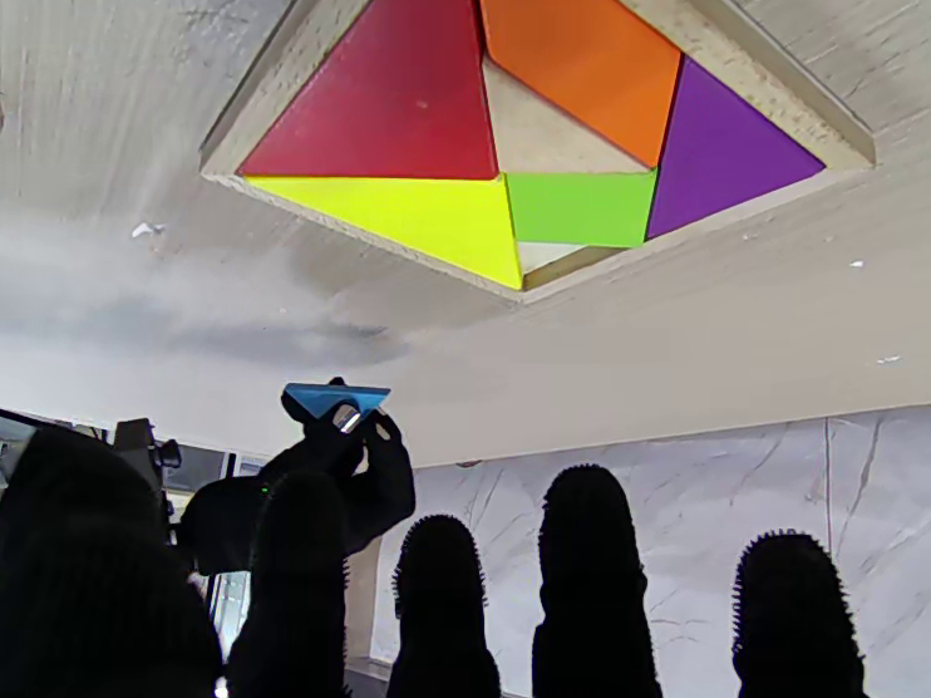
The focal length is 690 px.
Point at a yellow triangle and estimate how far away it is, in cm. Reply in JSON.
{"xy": [444, 219], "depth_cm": 26.2}
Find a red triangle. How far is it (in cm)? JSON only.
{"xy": [388, 118], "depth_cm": 20.5}
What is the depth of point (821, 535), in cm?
55.5
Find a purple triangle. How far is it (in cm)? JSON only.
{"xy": [734, 158], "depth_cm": 20.9}
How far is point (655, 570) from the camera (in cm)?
67.1
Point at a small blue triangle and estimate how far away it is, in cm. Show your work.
Pixel: (315, 397)
Opposite edges: (292, 399), (380, 403)
Apparent size = √((380 − 292)² + (403 − 399)²) = 88 px
True size ≈ 5.3 cm
Distance from the camera = focal length × true size ÷ apparent size = 690 × 5.3 ÷ 88 = 41.6 cm
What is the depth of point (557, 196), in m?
0.238
